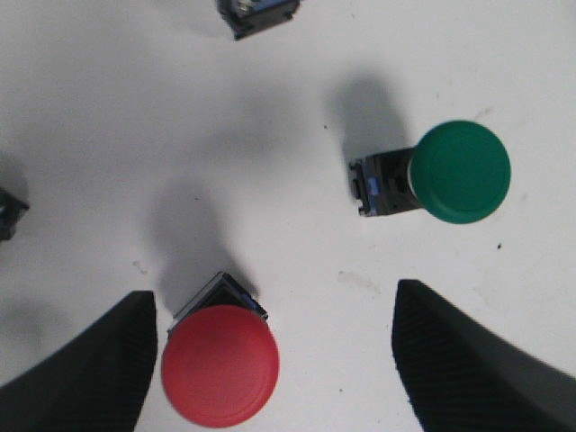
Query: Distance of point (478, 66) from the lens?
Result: Looks like 25.0 cm.
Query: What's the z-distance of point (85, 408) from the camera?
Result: Depth: 7.6 cm.
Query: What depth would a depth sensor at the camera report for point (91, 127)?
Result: Point (91, 127) sits about 21.9 cm away.
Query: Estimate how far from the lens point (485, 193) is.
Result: 16.9 cm, roughly.
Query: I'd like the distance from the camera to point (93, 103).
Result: I'd say 21.9 cm.
